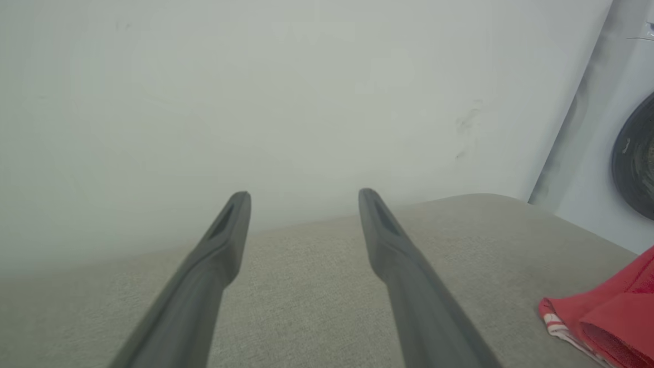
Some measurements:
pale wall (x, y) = (242, 97)
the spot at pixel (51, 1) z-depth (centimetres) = 29
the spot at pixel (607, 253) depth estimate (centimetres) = 41
